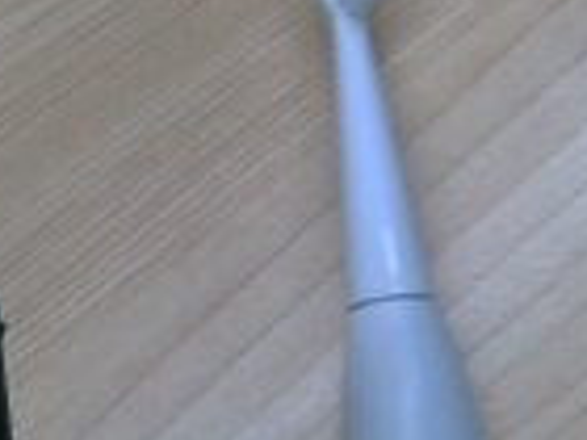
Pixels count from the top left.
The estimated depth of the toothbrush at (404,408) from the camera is 0.15 m.
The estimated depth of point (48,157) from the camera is 0.20 m.
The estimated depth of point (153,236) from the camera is 0.19 m.
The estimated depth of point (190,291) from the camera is 0.18 m.
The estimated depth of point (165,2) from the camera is 0.20 m.
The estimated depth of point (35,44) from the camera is 0.21 m.
